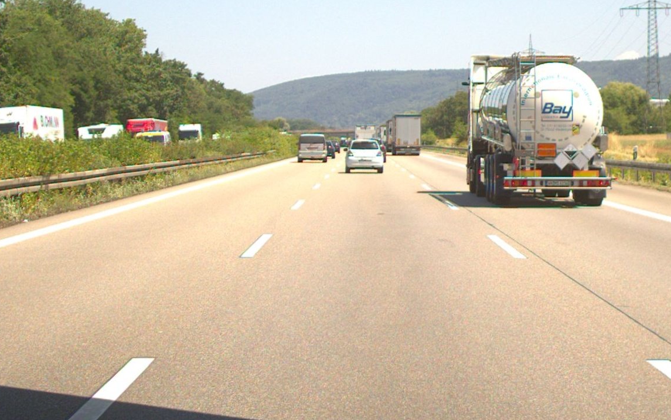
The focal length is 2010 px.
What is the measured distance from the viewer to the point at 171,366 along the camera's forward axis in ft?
43.2

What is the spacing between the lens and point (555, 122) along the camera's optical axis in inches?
1704

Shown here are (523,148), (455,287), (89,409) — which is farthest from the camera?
(523,148)

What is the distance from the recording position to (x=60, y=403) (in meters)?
11.4

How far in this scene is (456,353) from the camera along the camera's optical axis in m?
14.3

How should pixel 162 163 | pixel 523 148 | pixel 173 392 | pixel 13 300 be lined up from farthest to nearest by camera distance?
1. pixel 162 163
2. pixel 523 148
3. pixel 13 300
4. pixel 173 392

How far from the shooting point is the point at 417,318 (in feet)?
55.4

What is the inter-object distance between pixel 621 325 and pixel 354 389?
15.5ft

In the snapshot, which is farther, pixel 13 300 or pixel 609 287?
pixel 609 287

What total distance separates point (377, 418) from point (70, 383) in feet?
8.18

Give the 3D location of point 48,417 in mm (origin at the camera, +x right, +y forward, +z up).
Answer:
(-1523, 10755, -1098)

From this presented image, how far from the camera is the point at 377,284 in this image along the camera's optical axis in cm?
2059

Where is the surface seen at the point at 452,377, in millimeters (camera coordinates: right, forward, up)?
(741, 12724, -1051)

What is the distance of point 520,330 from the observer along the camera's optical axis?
51.8ft

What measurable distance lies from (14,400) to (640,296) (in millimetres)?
9002

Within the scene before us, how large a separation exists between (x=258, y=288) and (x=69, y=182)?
2336cm

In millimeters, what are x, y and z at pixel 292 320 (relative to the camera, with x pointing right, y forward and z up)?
(-361, 16797, -916)

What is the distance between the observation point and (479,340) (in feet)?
49.2

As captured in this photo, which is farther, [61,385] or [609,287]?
[609,287]

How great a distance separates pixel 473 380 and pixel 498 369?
2.08 feet

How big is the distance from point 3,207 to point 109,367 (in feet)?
70.0

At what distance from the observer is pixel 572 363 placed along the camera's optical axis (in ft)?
44.0

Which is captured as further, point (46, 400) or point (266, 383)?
point (266, 383)
